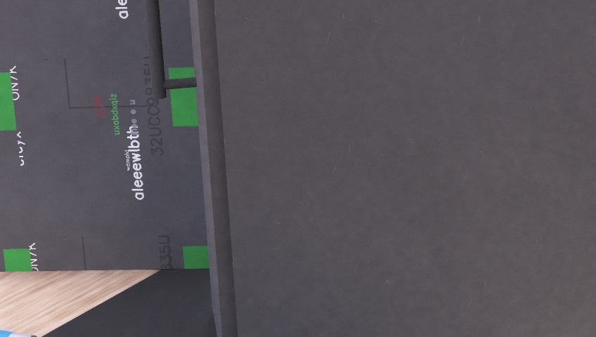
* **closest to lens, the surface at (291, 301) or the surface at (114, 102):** surface at (291, 301)
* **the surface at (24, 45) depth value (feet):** 5
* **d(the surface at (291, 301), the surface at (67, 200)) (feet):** 1
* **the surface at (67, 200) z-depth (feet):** 5
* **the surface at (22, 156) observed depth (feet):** 5
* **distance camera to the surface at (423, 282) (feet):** 4
